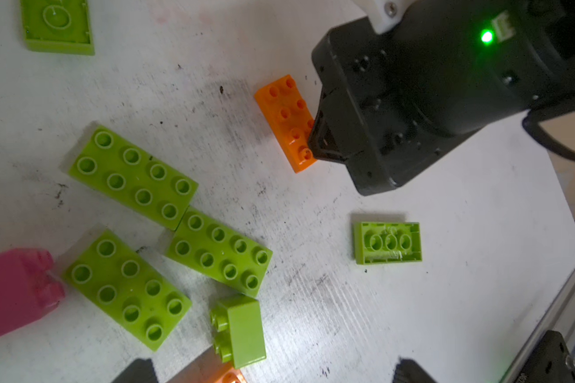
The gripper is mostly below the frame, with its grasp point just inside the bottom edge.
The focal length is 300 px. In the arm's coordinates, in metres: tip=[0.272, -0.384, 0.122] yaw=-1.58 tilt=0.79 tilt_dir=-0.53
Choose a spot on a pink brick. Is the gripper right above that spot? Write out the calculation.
Pink brick: at (11, 291)
Where the gripper would land: (201, 323)
Gap right in the image ≈ -0.088 m
Gap up in the image ≈ 0.023 m
Image right, in the arm's axes = (cos(yaw), sin(yaw)) = (cos(-1.58), sin(-1.58)) = (-0.009, -1.000)
Image up, in the arm's axes = (-sin(yaw), cos(yaw)) = (1.000, -0.009)
Move = gap right · image right + gap up · image up = -0.088 · (-0.009, -1.000) + 0.023 · (1.000, -0.009) = (0.024, 0.088) m
Goal = tip + move = (0.272, -0.384) + (0.024, 0.088) = (0.296, -0.296) m
Length of the move = √(0.024² + 0.088²) = 0.091 m
Lined up (within 0.02 m)? 0.091 ≥ 0.02, so no
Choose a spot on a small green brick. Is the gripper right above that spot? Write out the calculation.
Small green brick: at (239, 330)
Where the gripper would land: (201, 323)
Gap right in the image ≈ 0.014 m
Gap up in the image ≈ 0.000 m
Image right, in the arm's axes = (cos(yaw), sin(yaw)) = (cos(-1.58), sin(-1.58)) = (-0.009, -1.000)
Image up, in the arm's axes = (-sin(yaw), cos(yaw)) = (1.000, -0.009)
Move = gap right · image right + gap up · image up = 0.014 · (-0.009, -1.000) + 0.000 · (1.000, -0.009) = (0.000, -0.014) m
Goal = tip + move = (0.272, -0.384) + (0.000, -0.014) = (0.272, -0.398) m
Length of the move = √(0.000² + (-0.014)²) = 0.014 m
Lined up (within 0.02 m)? 0.014 < 0.02, so yes
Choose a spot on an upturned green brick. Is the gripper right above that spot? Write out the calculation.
Upturned green brick: at (387, 243)
Where the gripper would land: (201, 323)
Gap right in the image ≈ 0.148 m
Gap up in the image ≈ 0.049 m
Image right, in the arm's axes = (cos(yaw), sin(yaw)) = (cos(-1.58), sin(-1.58)) = (-0.009, -1.000)
Image up, in the arm's axes = (-sin(yaw), cos(yaw)) = (1.000, -0.009)
Move = gap right · image right + gap up · image up = 0.148 · (-0.009, -1.000) + 0.049 · (1.000, -0.009) = (0.048, -0.148) m
Goal = tip + move = (0.272, -0.384) + (0.048, -0.148) = (0.320, -0.532) m
Length of the move = √(0.048² + (-0.148)²) = 0.156 m
Lined up (within 0.02 m)? 0.156 ≥ 0.02, so no
